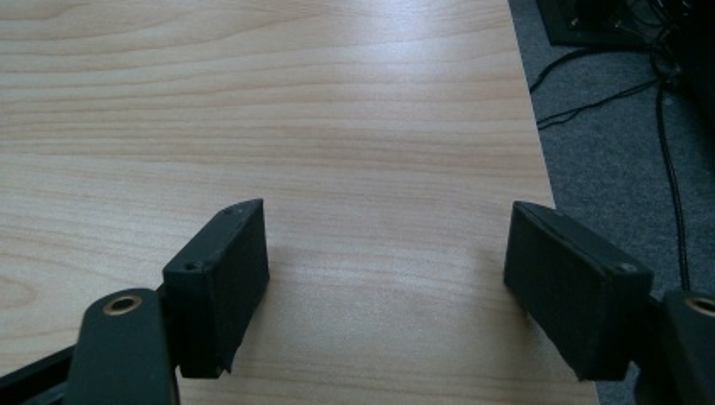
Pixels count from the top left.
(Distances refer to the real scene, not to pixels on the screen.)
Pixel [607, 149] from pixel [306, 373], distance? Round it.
117cm.
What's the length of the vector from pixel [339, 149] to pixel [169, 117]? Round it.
6cm.
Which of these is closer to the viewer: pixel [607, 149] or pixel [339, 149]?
Pixel [339, 149].
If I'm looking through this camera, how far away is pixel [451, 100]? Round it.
14cm.
